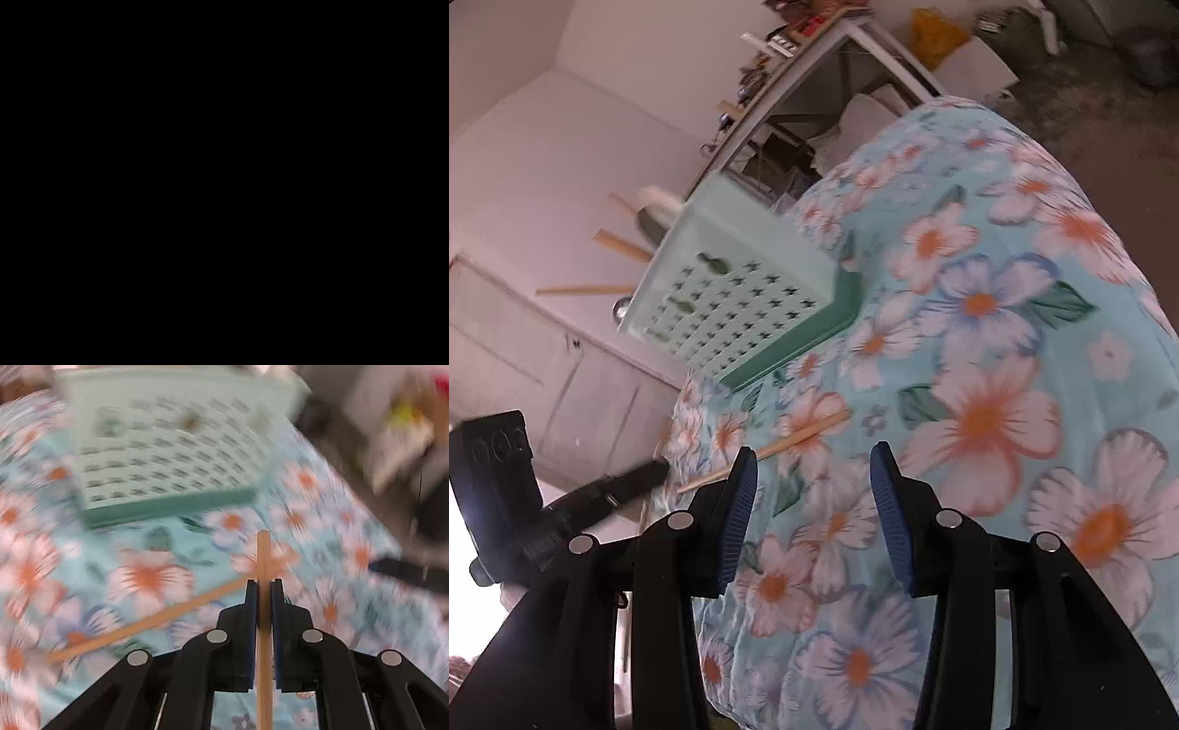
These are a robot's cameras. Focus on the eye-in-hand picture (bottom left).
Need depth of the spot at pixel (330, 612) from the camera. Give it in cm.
Somewhere near 21.2 cm.
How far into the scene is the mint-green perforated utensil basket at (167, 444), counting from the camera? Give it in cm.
That's 18.2 cm.
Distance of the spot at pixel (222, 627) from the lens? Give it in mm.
It's about 87 mm away.
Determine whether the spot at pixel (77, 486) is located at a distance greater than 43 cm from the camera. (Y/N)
N.
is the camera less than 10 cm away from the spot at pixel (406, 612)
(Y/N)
N.
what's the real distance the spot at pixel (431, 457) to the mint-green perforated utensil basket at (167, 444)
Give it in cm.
~189.5 cm
